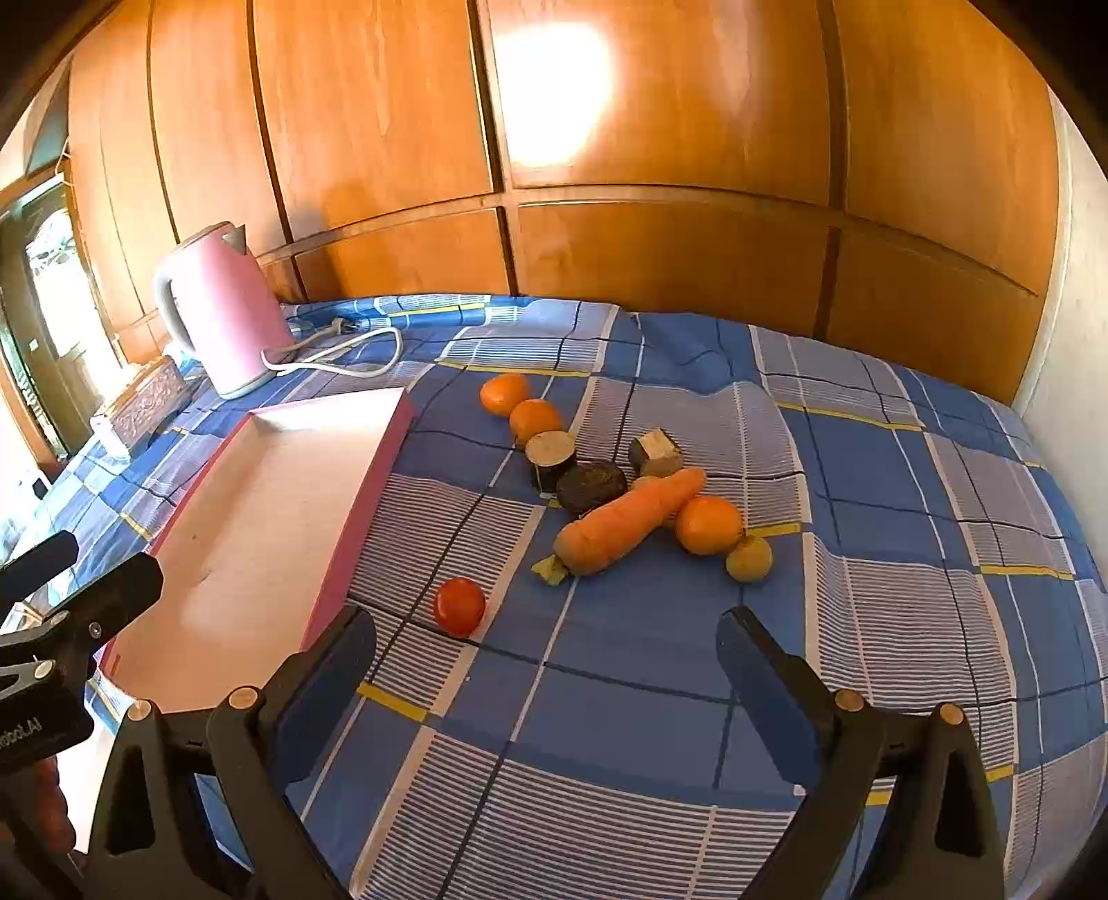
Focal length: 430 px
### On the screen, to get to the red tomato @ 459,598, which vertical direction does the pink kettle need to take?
down

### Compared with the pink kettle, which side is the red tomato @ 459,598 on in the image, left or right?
right

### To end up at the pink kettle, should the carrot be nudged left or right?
left

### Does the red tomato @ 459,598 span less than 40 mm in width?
yes

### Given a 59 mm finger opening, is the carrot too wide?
no

